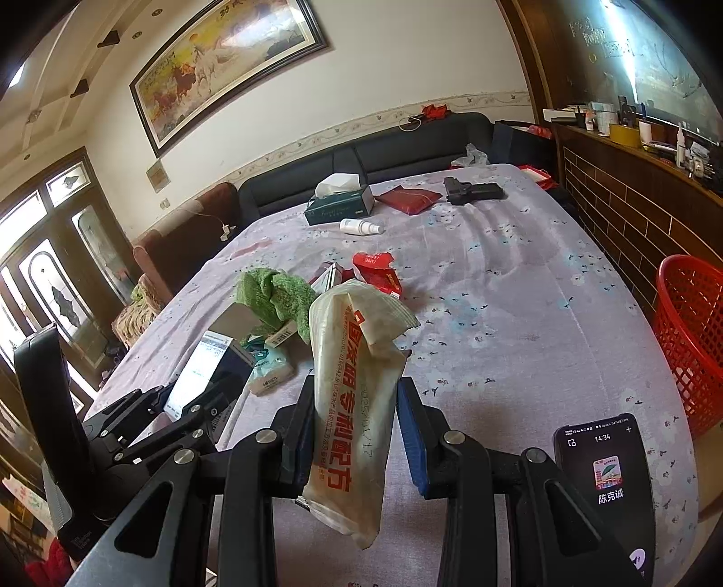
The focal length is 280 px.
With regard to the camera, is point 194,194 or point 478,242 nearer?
point 478,242

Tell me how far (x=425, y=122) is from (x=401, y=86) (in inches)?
12.70

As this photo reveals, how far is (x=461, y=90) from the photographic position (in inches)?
47.38

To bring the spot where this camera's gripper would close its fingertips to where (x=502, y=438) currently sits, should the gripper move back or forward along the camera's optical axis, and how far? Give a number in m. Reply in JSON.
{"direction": "forward", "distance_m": 0.035}

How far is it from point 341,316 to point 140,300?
112.09 inches

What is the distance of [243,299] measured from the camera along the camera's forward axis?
25.6 cm

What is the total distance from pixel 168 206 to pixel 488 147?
2.891 m

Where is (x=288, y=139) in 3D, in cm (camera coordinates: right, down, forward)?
(-49.0, -123.9, 167.6)

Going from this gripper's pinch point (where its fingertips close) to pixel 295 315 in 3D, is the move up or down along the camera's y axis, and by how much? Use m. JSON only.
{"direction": "up", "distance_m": 0.033}

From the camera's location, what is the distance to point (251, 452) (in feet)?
0.228

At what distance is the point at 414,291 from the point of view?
1.067 feet

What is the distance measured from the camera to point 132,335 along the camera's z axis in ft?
6.700

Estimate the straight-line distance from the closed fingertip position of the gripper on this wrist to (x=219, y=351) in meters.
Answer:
0.114

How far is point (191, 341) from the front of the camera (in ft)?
1.342

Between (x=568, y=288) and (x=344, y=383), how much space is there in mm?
276

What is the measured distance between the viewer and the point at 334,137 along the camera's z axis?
1607mm

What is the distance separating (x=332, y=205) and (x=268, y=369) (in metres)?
0.418

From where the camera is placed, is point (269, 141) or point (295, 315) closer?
point (295, 315)

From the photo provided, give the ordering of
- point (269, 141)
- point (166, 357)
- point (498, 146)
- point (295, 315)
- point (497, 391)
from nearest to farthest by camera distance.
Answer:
point (497, 391)
point (295, 315)
point (166, 357)
point (498, 146)
point (269, 141)

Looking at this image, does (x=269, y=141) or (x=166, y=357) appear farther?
(x=269, y=141)

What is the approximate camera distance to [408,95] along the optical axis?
131.7 cm

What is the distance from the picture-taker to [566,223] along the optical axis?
0.321 metres

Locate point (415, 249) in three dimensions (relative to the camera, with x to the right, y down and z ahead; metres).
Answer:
(0.087, -0.092, 0.399)

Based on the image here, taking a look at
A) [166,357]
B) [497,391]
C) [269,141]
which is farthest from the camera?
[269,141]

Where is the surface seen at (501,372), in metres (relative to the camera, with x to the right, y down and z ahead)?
(0.120, 0.051, 0.205)

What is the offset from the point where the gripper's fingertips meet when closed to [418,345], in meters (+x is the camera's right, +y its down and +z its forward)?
(0.058, -0.004, 0.130)

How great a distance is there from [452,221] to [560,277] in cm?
22.6
